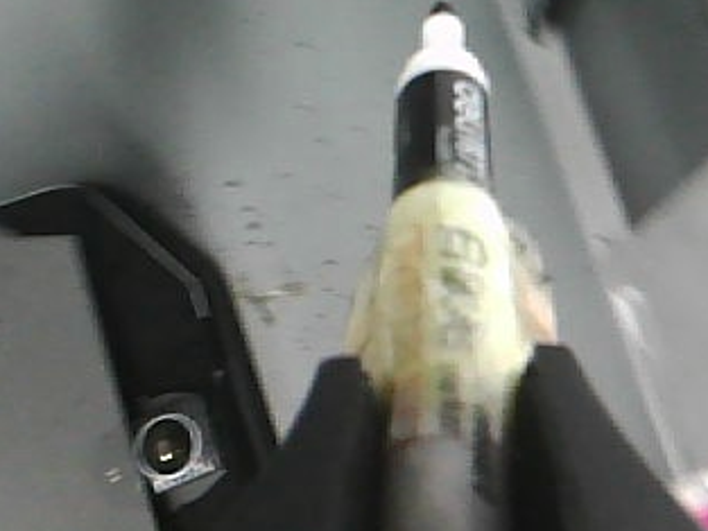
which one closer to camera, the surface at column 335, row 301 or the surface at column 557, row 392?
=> the surface at column 557, row 392
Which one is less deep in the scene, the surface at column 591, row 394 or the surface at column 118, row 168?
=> the surface at column 591, row 394
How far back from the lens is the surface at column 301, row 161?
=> approximately 110.8cm
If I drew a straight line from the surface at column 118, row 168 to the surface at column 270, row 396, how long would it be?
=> approximately 27.6cm
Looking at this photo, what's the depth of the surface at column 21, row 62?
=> approximately 116.4cm
